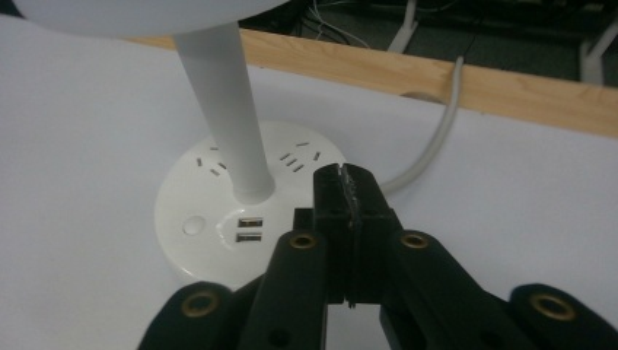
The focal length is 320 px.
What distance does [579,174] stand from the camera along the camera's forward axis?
8.45 inches

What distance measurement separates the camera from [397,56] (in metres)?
0.352

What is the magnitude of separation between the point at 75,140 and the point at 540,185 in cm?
35.2

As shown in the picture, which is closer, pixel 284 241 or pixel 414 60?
pixel 284 241

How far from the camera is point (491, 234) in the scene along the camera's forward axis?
0.190 meters

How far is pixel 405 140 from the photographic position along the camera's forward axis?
242 mm

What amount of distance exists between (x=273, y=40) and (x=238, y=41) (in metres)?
0.292

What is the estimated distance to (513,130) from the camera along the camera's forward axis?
0.799 ft

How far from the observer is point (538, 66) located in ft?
4.837

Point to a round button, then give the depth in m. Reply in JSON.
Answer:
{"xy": [193, 223], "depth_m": 0.170}

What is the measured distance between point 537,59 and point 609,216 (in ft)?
5.594

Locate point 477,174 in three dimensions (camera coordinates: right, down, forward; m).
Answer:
(0.117, 0.000, 0.219)

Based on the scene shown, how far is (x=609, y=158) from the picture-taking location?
0.729 feet

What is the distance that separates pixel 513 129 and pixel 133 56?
1.219 feet

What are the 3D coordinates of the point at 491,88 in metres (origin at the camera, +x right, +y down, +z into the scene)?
(0.180, -0.085, 0.308)

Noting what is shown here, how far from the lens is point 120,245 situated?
0.197m

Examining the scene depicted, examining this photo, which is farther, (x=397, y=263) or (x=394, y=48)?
(x=394, y=48)

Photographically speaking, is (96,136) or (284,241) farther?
(96,136)
